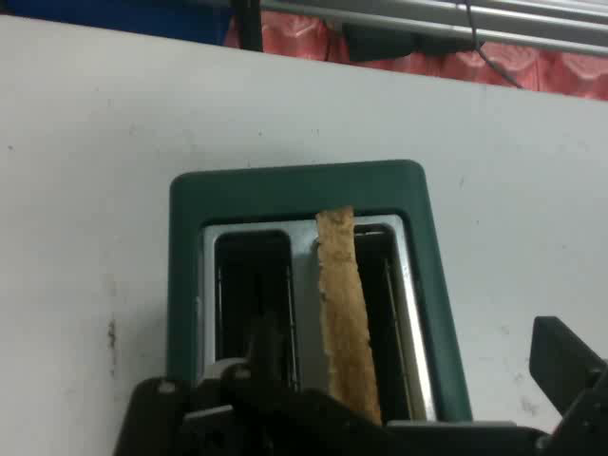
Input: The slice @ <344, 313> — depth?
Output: 198 millimeters.
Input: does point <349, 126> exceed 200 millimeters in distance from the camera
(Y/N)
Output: Y.
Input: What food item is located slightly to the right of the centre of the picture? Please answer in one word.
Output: Bread
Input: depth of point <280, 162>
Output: 487 millimeters.
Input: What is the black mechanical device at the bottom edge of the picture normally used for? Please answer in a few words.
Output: Gripping and moving objects
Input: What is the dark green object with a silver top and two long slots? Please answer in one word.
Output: Toaster
